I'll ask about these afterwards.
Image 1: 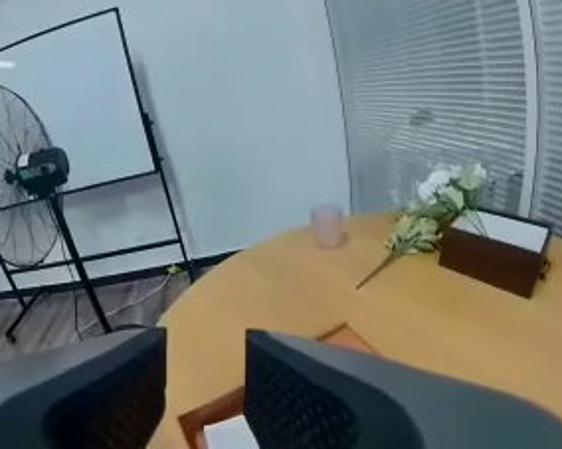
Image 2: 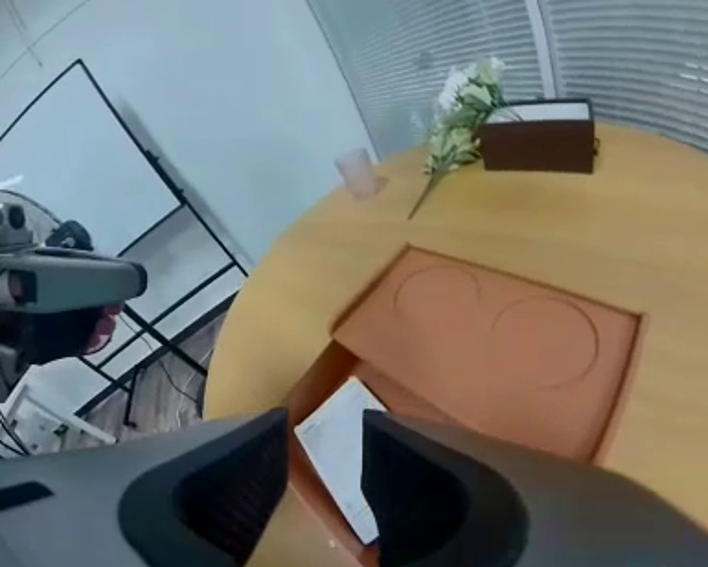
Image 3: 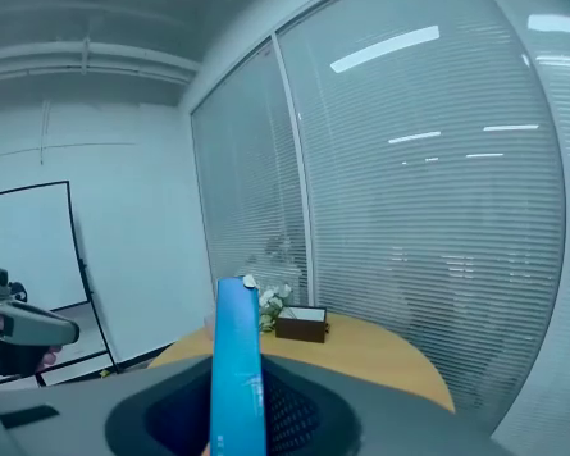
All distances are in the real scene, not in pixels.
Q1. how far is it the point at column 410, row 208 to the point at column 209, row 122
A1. 1.71 meters.

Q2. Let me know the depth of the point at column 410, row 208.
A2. 0.78 meters.

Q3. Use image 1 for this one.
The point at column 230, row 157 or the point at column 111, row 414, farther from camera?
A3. The point at column 230, row 157.

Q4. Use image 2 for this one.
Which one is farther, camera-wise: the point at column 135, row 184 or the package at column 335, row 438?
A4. The point at column 135, row 184.

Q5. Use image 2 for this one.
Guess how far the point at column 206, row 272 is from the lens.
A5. 1.82 meters.

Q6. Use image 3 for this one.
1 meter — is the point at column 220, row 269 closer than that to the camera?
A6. No.

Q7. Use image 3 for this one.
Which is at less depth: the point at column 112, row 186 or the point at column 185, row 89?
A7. The point at column 112, row 186.

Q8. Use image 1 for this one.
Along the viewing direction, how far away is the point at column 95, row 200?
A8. 1.77 meters.

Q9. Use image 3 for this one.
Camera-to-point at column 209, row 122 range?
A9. 1.63 meters.

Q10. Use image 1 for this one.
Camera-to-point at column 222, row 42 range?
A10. 1.65 meters.

